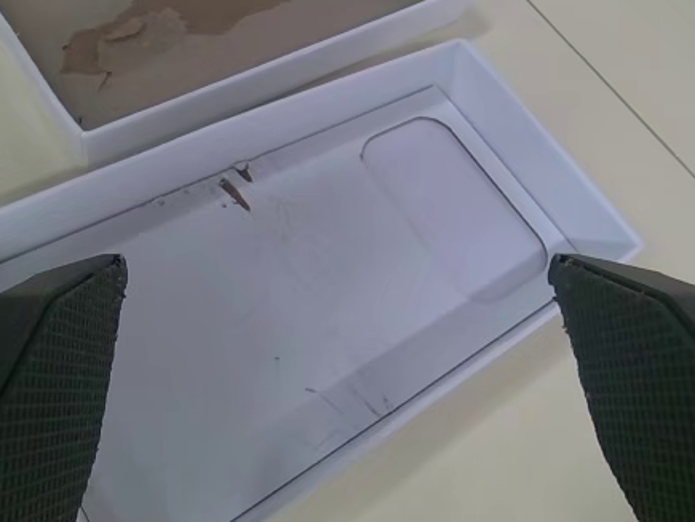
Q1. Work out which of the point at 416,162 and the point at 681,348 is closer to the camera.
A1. The point at 681,348

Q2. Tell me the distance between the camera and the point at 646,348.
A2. 8.1 cm

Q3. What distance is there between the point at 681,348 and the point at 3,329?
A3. 7.6 cm

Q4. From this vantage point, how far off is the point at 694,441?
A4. 7.3 cm

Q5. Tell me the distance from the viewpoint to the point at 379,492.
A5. 17.1 cm

